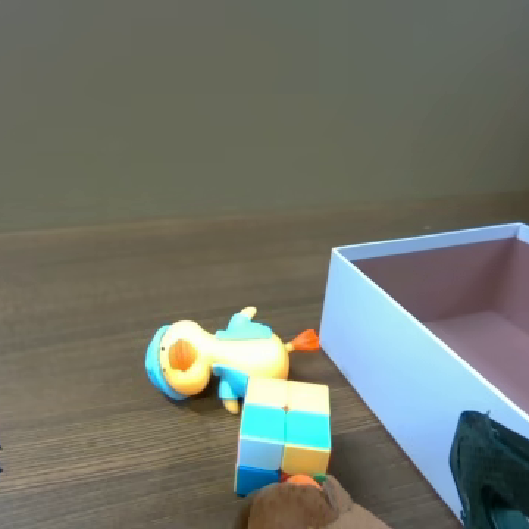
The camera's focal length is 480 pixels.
Distance from the claw tips to the yellow duck toy at (235, 353) is estimated at 23.3cm.
Aligning the TCP with the brown plush at (288, 506) requires a shift to the right.
The gap between the jaw tips and the pastel cube at (307, 396) is about 20.0cm.
In the gripper's forward direction, the gap from the tips to the brown plush at (288, 506) measures 6.9cm.
